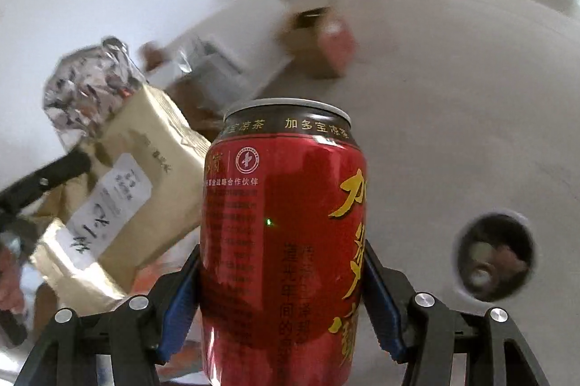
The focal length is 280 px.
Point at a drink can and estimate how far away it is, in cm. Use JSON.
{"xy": [285, 169], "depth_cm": 7.9}
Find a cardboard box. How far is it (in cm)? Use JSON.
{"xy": [320, 42], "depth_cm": 121.1}
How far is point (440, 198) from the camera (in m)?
0.863
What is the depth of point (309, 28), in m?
1.161
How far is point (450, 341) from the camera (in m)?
0.054
